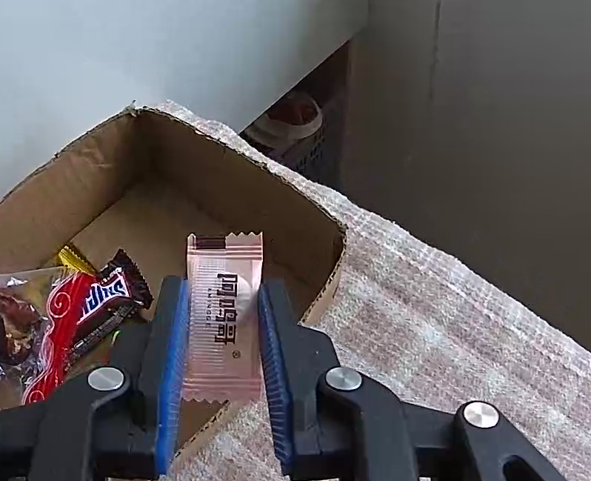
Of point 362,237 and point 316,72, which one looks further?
point 316,72

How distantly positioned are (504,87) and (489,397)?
0.445 meters

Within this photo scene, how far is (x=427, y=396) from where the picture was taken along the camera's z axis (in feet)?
0.756

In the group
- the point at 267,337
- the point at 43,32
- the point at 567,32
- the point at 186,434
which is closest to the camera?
the point at 267,337

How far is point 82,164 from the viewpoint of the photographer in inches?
10.03

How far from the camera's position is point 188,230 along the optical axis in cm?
28.0

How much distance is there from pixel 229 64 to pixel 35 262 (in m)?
0.274

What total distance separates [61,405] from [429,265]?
23.8 centimetres

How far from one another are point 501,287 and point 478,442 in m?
0.791

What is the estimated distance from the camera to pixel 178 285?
0.110 m

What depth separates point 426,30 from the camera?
54.9 centimetres

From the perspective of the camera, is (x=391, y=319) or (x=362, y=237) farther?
(x=362, y=237)

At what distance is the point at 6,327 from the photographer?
0.413 feet

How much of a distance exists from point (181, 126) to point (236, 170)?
0.143 ft

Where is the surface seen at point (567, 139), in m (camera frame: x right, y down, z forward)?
(0.367, -0.116, 0.520)

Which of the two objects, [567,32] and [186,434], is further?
[567,32]

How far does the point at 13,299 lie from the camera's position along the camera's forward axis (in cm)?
12.7

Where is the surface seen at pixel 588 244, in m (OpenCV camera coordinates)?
(0.453, 0.023, 0.599)

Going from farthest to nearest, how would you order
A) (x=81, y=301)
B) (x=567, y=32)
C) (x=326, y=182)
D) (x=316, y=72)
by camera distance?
1. (x=326, y=182)
2. (x=316, y=72)
3. (x=567, y=32)
4. (x=81, y=301)

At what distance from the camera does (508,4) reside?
45.2 cm

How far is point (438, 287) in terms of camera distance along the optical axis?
26.2 cm

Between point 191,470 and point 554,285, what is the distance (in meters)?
0.687

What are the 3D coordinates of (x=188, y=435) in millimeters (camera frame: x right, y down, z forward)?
(-50, 101, 214)
